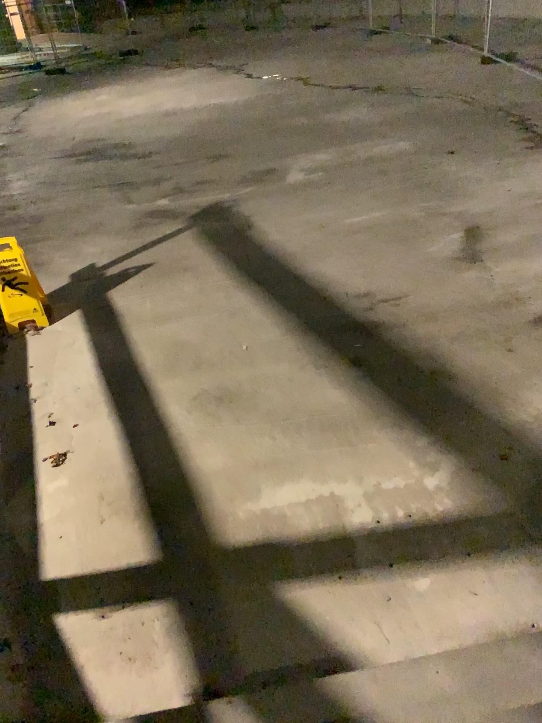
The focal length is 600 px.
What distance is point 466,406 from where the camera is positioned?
10.3 ft

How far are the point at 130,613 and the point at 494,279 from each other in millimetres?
3175

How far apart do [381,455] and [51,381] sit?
209cm

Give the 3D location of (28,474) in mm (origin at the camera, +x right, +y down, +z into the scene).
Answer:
(-1237, 618, 3062)

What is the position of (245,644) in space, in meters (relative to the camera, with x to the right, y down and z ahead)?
(-0.09, 1.06, 2.19)

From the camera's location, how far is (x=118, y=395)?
356 cm

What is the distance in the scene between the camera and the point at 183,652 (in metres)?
2.20

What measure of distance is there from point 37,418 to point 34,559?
101 cm

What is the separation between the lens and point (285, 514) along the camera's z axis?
2699 millimetres

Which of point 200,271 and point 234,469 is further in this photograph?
point 200,271

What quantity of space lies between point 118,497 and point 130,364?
111cm

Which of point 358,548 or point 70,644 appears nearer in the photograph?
point 70,644

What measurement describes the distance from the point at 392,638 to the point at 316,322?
2.22 m

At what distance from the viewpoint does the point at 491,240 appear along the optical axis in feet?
15.3

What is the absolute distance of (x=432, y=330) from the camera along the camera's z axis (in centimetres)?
375

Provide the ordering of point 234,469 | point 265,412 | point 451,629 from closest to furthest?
1. point 451,629
2. point 234,469
3. point 265,412

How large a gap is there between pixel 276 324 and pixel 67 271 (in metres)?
2.05

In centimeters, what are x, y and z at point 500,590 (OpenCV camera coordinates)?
(88, 90, 228)

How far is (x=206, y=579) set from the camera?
246 centimetres

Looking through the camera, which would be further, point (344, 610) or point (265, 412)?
point (265, 412)

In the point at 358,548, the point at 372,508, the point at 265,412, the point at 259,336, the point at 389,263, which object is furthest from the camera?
the point at 389,263

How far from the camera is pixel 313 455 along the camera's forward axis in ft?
9.82

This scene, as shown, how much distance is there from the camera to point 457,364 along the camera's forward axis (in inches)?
135
